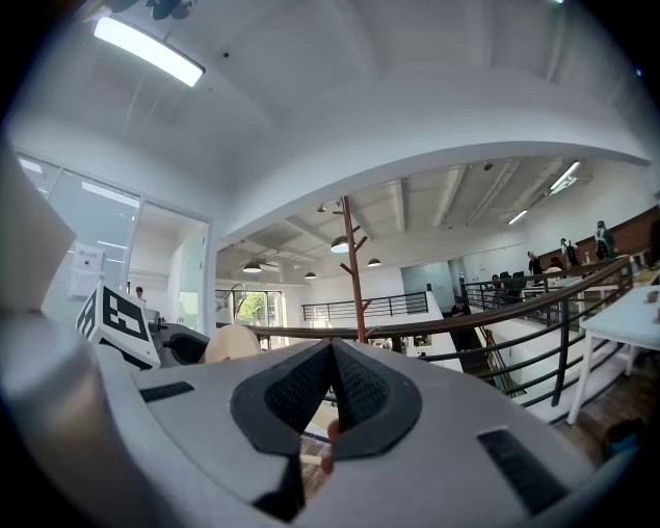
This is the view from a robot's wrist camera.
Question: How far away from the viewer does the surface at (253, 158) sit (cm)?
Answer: The surface at (253, 158) sits 218.2 centimetres from the camera.

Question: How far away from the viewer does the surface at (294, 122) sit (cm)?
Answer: The surface at (294, 122) sits 184.6 centimetres from the camera.

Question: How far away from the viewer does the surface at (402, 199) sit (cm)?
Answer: The surface at (402, 199) sits 437.1 centimetres from the camera.

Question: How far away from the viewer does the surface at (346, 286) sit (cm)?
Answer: The surface at (346, 286) sits 717.9 centimetres from the camera.

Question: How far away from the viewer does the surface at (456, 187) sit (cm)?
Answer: The surface at (456, 187) sits 325.7 centimetres from the camera.

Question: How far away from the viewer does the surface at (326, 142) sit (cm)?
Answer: The surface at (326, 142) sits 153.4 centimetres from the camera.

